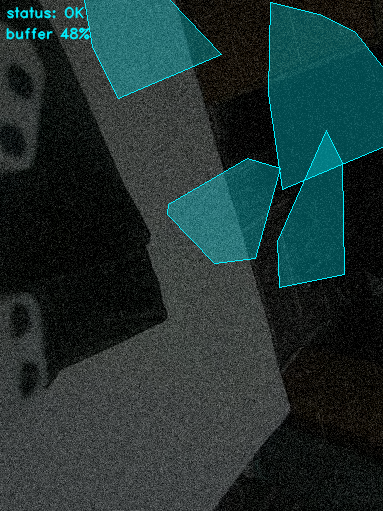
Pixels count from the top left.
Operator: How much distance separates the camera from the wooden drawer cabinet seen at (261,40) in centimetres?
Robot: 98.4 cm
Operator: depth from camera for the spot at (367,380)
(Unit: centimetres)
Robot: 130.8 cm
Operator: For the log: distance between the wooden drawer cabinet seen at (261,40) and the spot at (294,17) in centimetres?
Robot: 10.7 cm
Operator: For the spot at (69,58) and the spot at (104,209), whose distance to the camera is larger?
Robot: the spot at (69,58)
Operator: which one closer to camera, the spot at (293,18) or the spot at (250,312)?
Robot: the spot at (250,312)
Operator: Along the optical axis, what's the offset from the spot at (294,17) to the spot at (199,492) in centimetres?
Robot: -63.0 cm
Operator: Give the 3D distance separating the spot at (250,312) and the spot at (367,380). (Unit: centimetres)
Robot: 122.1 cm
